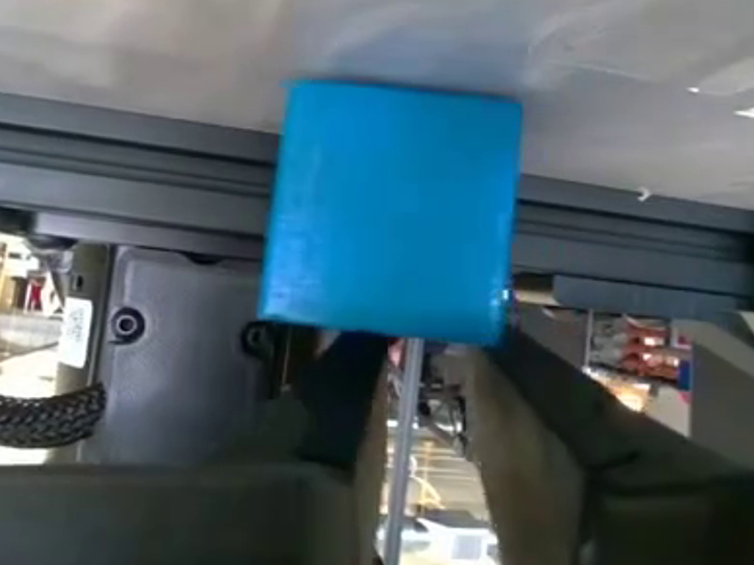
The blue block located at (392, 211) — depth? Reply in plain English. Answer: The depth is 3 inches.
I'm wondering whether the blue block located at (392, 211) is less wide than 0.7 inches. Write 1 for yes and 0 for no. Answer: 0
